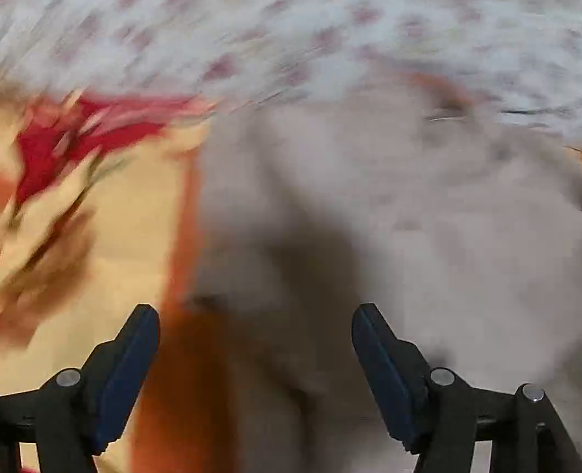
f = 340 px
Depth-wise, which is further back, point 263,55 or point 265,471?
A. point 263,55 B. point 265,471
A
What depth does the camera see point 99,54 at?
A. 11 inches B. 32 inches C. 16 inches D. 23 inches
A
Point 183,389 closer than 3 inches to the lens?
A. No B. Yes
A
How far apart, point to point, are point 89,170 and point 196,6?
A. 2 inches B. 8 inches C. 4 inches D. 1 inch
B
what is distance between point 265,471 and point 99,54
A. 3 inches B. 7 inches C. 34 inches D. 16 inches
D
